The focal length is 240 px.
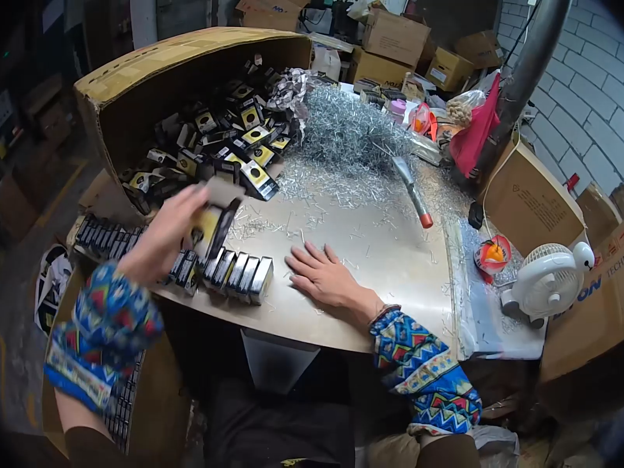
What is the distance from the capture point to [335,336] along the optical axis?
1.320 ft

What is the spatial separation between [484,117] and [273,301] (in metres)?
0.725

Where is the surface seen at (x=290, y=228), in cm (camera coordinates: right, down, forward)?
(-4.7, -1.2, 52.0)

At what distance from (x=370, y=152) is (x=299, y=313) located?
468 mm

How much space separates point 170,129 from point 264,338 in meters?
0.579

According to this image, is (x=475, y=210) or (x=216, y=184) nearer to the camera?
(x=216, y=184)

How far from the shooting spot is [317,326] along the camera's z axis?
406 millimetres

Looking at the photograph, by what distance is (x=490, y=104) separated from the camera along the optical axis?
17.96 inches

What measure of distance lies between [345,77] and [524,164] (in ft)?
6.820

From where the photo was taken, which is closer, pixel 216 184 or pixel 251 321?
pixel 216 184

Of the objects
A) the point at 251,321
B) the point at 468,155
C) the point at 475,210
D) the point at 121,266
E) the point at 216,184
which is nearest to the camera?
the point at 121,266

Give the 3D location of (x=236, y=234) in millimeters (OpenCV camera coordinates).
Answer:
(-160, 1, 492)

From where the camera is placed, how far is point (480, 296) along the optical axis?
19.16 inches

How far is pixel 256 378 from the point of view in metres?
0.408

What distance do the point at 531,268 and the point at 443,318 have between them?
0.910 feet

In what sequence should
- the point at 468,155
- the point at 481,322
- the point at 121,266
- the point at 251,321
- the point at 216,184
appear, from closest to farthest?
1. the point at 121,266
2. the point at 216,184
3. the point at 251,321
4. the point at 481,322
5. the point at 468,155

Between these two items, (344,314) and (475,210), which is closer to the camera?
(344,314)

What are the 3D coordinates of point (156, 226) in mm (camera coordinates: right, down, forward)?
(-171, -9, 224)

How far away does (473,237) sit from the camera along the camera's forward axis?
1.943 ft

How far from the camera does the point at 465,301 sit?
472 mm

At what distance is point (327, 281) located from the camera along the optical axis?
0.421m

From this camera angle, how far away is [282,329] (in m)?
0.397

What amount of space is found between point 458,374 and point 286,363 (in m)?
0.302
